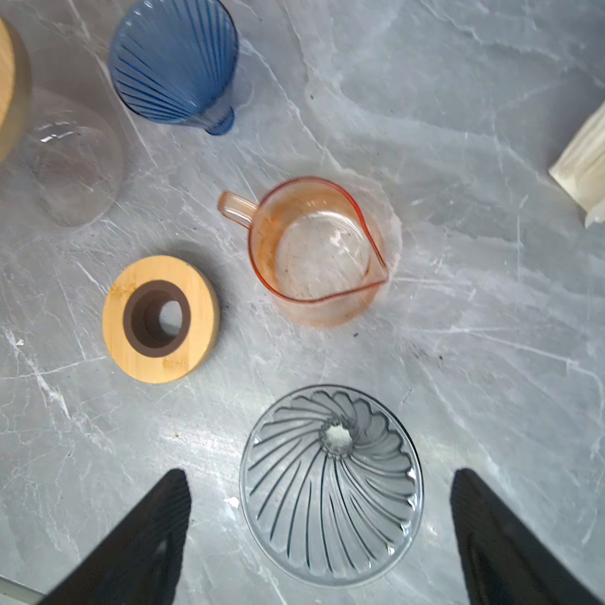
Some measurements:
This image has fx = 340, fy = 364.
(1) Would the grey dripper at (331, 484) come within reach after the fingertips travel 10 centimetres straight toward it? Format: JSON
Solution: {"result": false}
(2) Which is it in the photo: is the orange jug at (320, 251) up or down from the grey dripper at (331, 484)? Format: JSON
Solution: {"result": "up"}
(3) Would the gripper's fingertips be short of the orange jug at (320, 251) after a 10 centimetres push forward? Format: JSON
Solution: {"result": true}
